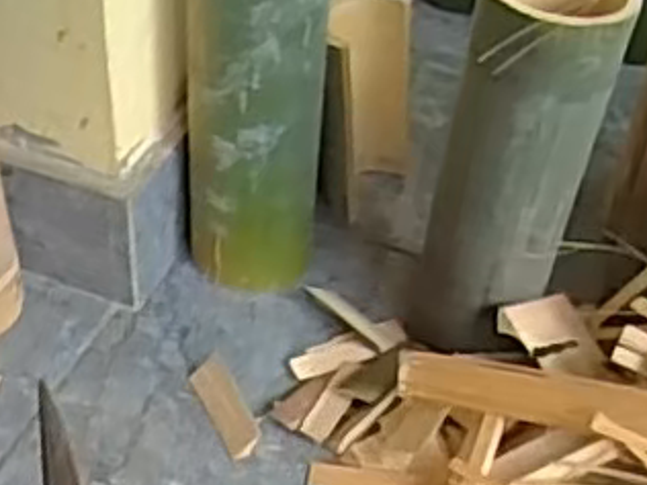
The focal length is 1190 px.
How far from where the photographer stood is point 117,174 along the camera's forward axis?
789 mm

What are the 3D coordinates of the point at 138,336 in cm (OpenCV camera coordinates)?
(-13.0, 6.6, 83.0)

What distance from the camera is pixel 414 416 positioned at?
0.750 metres

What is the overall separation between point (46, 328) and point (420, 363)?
0.867 feet

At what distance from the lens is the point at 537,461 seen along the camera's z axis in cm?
70.0

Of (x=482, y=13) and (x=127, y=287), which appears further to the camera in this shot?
(x=127, y=287)

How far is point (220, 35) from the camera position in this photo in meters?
0.745

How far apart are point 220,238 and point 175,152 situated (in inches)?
2.69

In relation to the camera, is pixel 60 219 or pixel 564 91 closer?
pixel 564 91

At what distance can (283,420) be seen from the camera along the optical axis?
769mm

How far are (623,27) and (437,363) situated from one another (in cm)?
23.8

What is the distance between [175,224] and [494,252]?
248 millimetres

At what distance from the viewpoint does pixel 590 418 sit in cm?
68.3

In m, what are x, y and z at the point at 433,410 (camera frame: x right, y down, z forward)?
(0.066, 0.102, 0.747)

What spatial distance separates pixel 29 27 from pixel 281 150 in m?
0.185

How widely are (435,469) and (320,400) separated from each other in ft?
0.307

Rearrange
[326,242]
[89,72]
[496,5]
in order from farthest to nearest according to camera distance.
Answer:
[326,242] → [89,72] → [496,5]

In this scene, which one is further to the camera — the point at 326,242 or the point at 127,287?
the point at 326,242

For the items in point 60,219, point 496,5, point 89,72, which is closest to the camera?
point 496,5

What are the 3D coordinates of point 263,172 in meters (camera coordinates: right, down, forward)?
(-0.041, -0.047, 0.800)

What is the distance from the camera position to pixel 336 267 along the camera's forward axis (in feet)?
2.943

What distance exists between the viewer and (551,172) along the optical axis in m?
0.705

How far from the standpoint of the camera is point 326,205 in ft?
3.019
